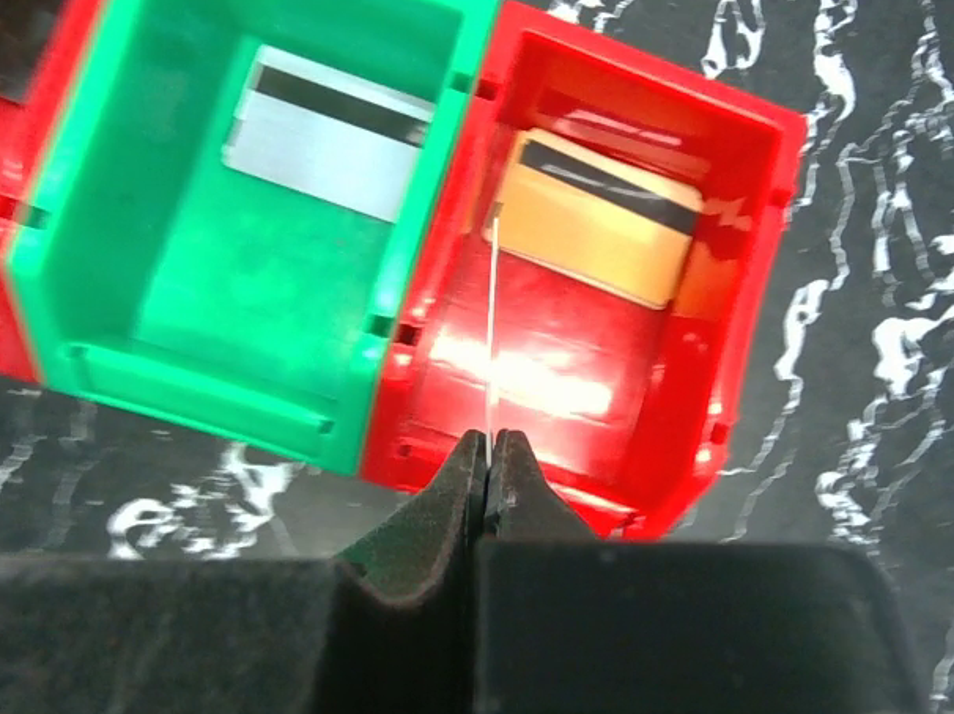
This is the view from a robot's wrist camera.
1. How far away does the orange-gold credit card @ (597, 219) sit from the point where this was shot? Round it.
Approximately 0.31 m.
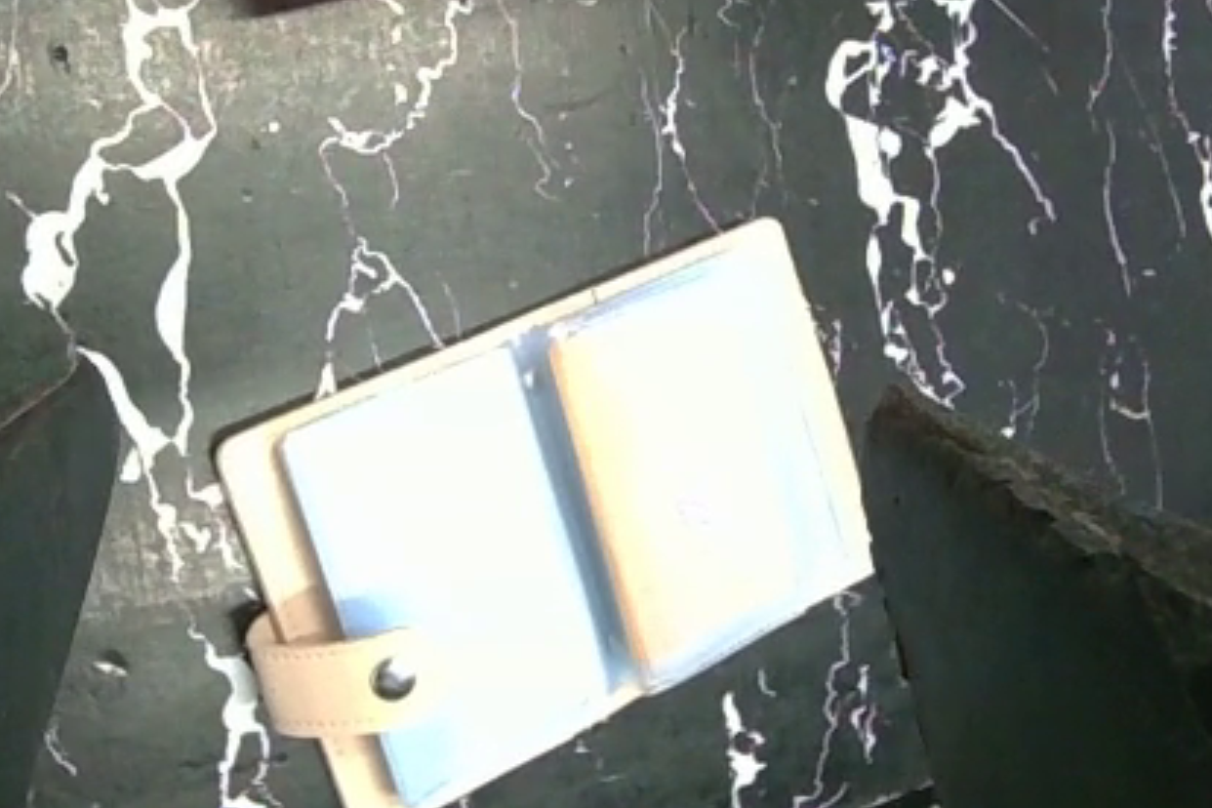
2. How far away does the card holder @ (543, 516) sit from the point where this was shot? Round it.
Approximately 0.31 m.
